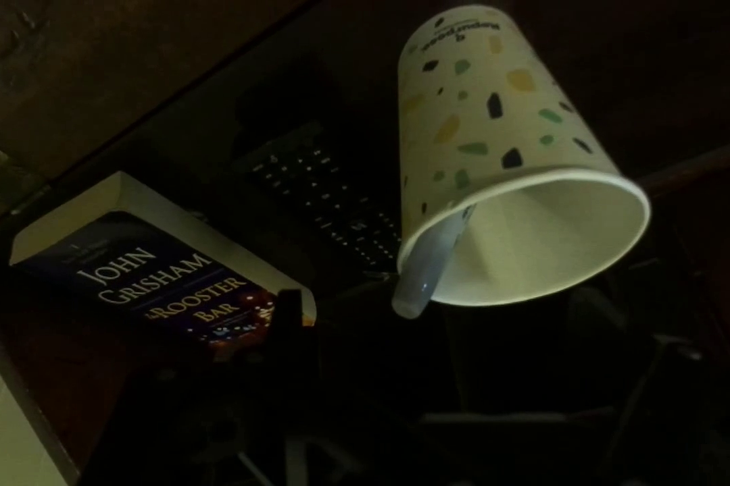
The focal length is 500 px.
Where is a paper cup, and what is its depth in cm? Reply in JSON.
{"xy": [484, 114], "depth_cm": 17.2}
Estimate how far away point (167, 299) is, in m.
0.361
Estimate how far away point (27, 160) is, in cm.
28.1
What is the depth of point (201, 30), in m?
0.222
